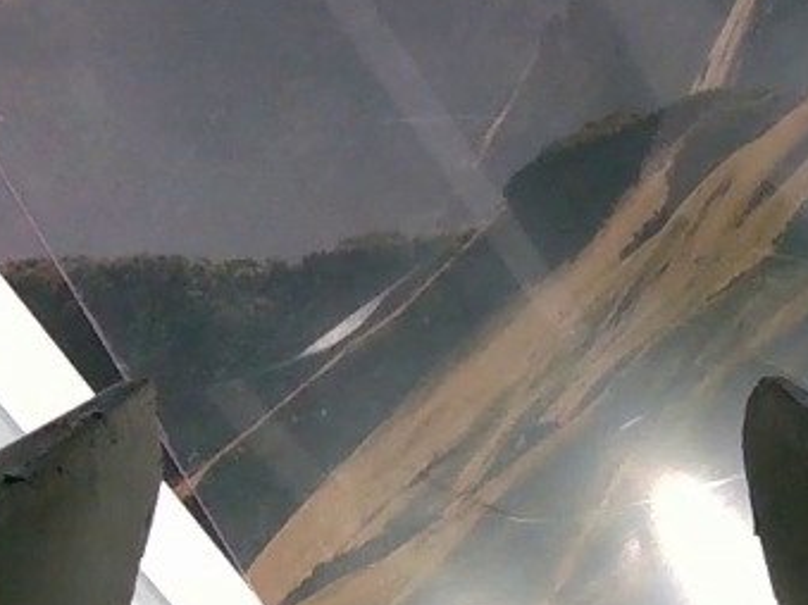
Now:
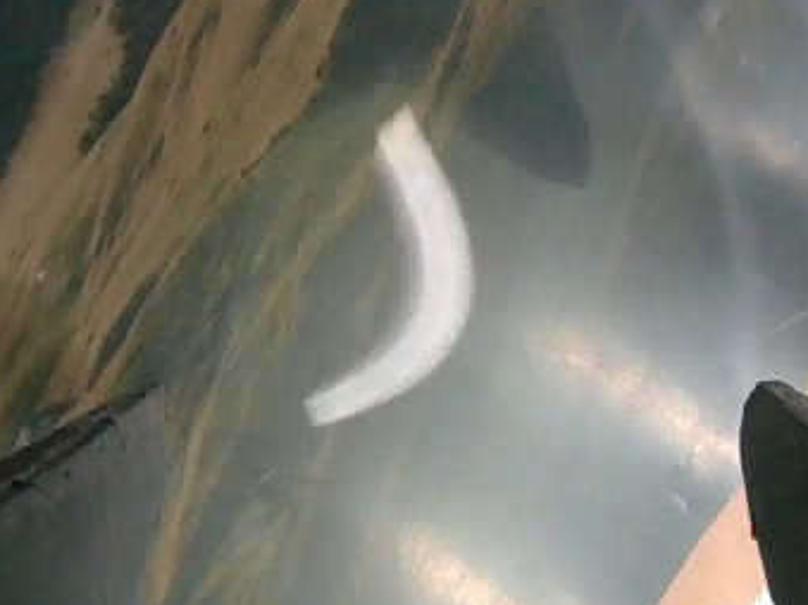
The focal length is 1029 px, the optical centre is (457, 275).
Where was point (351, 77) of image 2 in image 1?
[793, 251]
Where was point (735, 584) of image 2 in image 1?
out of view
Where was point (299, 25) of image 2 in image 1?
[773, 205]
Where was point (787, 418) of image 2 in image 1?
on the gripper
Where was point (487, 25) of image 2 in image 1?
out of view
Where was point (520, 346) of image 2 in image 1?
out of view
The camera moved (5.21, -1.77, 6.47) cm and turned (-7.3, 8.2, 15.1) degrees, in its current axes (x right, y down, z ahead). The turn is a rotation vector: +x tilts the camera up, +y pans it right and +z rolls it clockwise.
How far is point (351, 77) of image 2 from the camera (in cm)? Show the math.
Same point in image 1: (793, 251)
Lens distortion: small
Corrected for the turn = (793, 251) rotated by (7.3, -8.2, -15.1) degrees = (607, 57)
Disparity in x = 607 - 351 = 256 px
Pixels from centre = 607 - 457 = 150 px
Depth = (focal length · move right - pixels from centre · move ahead) / disparity = (1029 · 5.21 - 150 · 6.47) / 256 = (5361.09 - 970.5) / 256 = 4390.59 / 256 = 17.2 cm
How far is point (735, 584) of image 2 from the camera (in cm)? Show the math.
Same point in image 1: out of view, so can't triangulate
Estimated depth ≈ 27.0 cm
